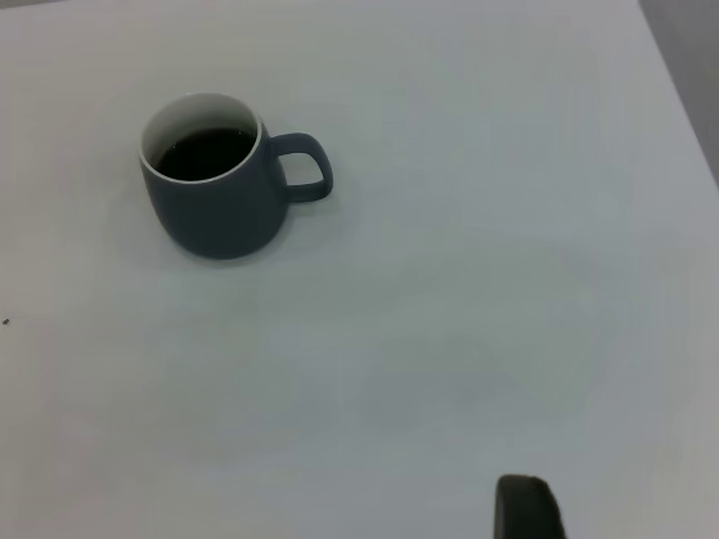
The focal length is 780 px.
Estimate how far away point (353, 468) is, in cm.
48.1
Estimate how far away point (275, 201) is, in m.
0.555
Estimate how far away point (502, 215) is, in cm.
57.5
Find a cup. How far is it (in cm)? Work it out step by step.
Location: (221, 194)
Endpoints: (173, 101), (278, 231)
Apparent size = √((278 - 173)² + (231 - 101)²) = 167 px
Actual size ≈ 11.8 cm
Depth = focal length · actual size / apparent size = 780 · 11.8 / 167 = 55.1 cm
